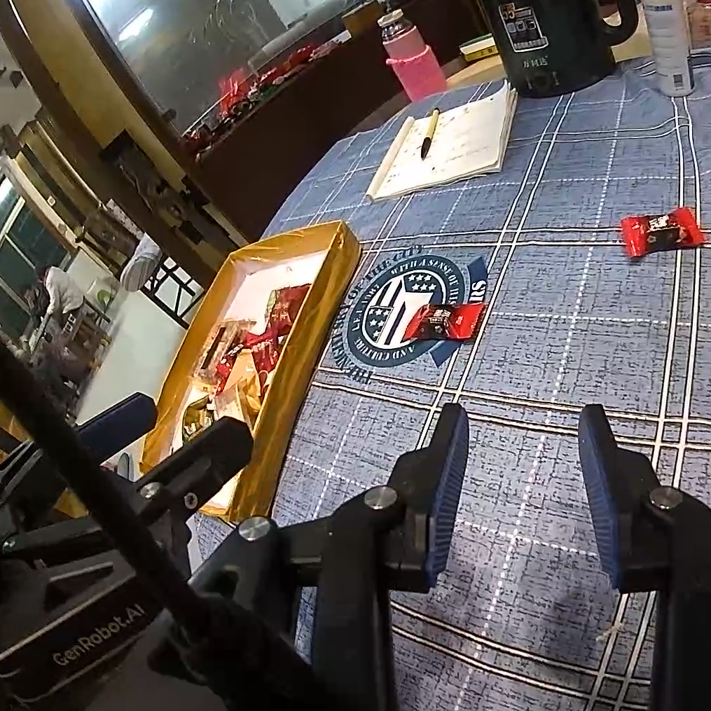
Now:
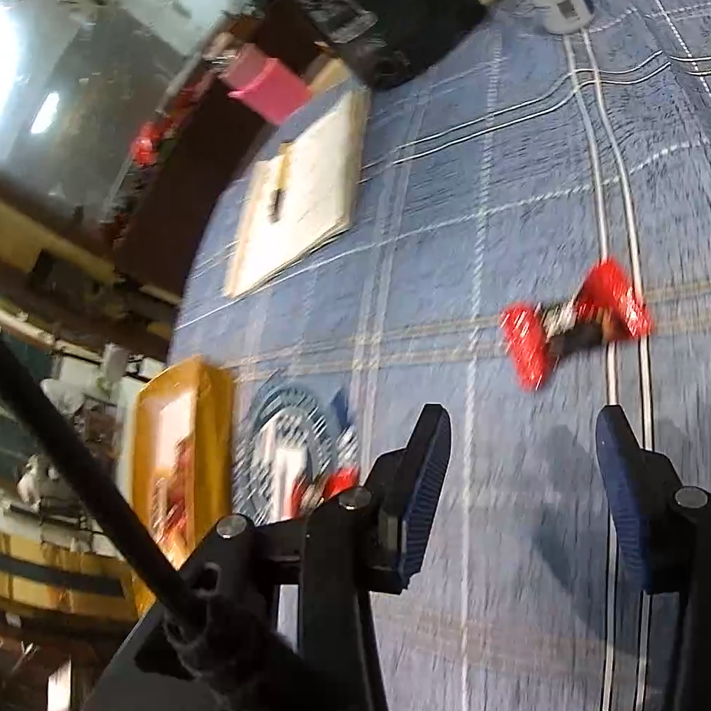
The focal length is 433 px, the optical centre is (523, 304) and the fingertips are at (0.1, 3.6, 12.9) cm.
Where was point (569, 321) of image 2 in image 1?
[663, 225]
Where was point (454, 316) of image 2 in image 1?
[582, 224]
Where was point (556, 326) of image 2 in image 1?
[655, 226]
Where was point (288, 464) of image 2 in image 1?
[412, 302]
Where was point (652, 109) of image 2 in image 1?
out of view
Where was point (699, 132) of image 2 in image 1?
out of view
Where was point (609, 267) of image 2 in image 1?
[685, 209]
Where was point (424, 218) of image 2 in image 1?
[562, 175]
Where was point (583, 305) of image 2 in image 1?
[670, 221]
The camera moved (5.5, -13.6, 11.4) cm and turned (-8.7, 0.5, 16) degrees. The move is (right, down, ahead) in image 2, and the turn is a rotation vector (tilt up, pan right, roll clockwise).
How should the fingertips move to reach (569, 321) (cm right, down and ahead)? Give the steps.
Match in image 1: (663, 225)
Lens distortion: small
Corrected for the turn = (663, 225) rotated by (8.7, -0.5, -16) degrees = (628, 118)
Shift in y = 118 - 321 = -203 px
Pixels from centre = 118 - 304 = -186 px
Depth = (focal length * move down - pixels from centre * move ahead) / shift = (433 * (-13.6) - (-186) * 11.4) / (-203) = (-5888.8 - (-2120.4)) / (-203) = -3768.4 / (-203) = 18.6 cm
Right of the camera = (x - centre x) * depth / focal length = (569 - 523) * 18.6 / 433 = 2.0 cm
Down from the camera = (y - centre y) * depth / focal length = (321 - 304) * 18.6 / 433 = 0.7 cm
From the fingertips = (right, down, depth) - fingertips = (2.0, 0.7, 18.6) - (0.1, 3.6, 12.9) = (1.9, -2.9, 5.7) cm
Is that point where the fingertips would close? no
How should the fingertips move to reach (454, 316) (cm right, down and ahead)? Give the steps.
Match in image 1: (582, 224)
Lens distortion: small
Corrected for the turn = (582, 224) rotated by (8.7, -0.5, -16) degrees = (546, 141)
Shift in y = 141 - 316 = -175 px
Pixels from centre = 141 - 304 = -163 px
Depth = (focal length * move down - pixels from centre * move ahead) / shift = (433 * (-13.6) - (-163) * 11.4) / (-175) = (-5888.8 - (-1858.2)) / (-175) = -4030.6 / (-175) = 23.0 cm
Right of the camera = (x - centre x) * depth / focal length = (454 - 523) * 23.0 / 433 = -3.7 cm
Down from the camera = (y - centre y) * depth / focal length = (316 - 304) * 23.0 / 433 = 0.6 cm
From the fingertips = (right, down, depth) - fingertips = (-3.7, 0.6, 23.0) - (0.1, 3.6, 12.9) = (-3.8, -3.0, 10.1) cm
Is that point where the fingertips would close? no
